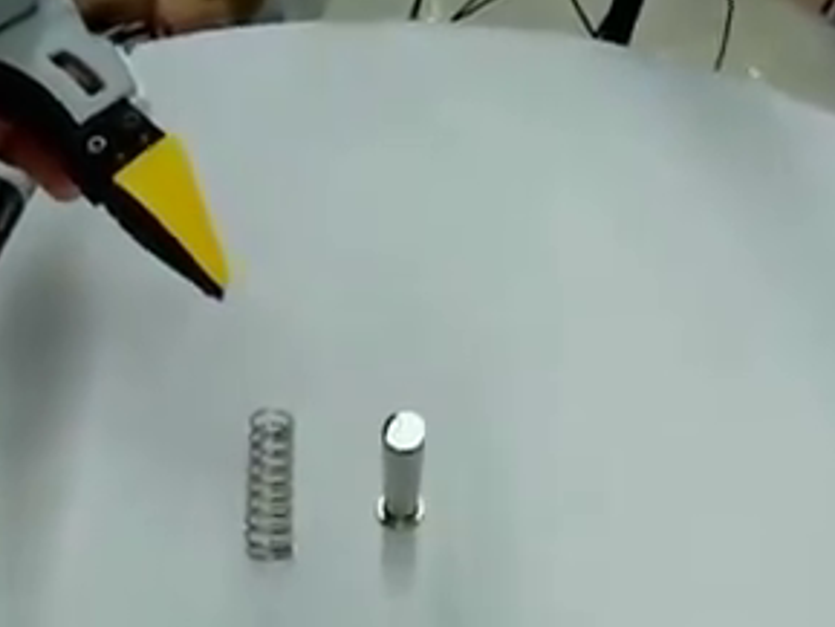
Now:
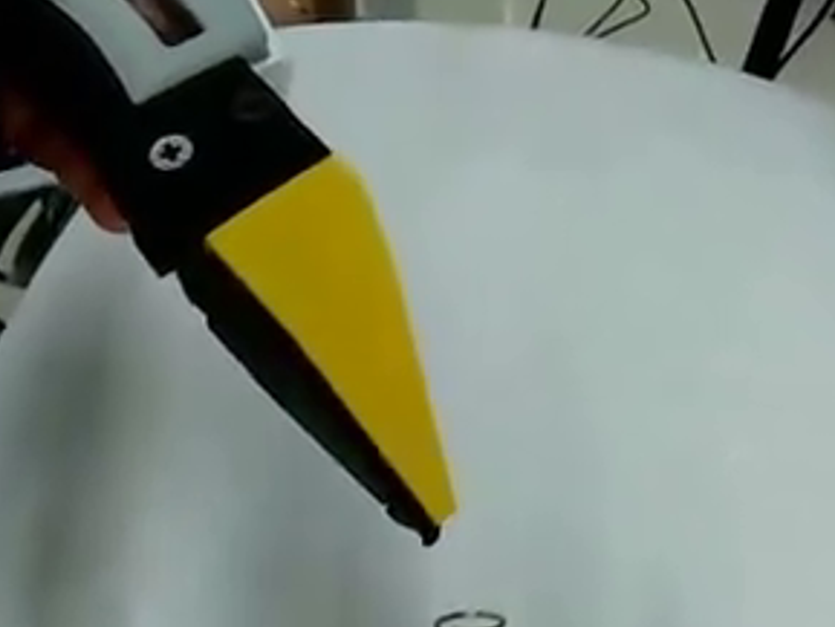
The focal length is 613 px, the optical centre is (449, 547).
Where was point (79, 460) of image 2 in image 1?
[41, 363]
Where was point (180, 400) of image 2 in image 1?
[105, 318]
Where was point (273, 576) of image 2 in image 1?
[160, 410]
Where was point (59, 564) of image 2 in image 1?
[29, 425]
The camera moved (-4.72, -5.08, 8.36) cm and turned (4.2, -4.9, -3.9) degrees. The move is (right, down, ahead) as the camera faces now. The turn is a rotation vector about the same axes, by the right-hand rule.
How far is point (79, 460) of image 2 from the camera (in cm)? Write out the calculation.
Same point in image 1: (41, 363)
Lens distortion: too large to triangulate
Estimated depth ≈ 15.5 cm
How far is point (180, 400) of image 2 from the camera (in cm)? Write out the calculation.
Same point in image 1: (105, 318)
Lens distortion: too large to triangulate
Estimated depth ≈ 16.3 cm
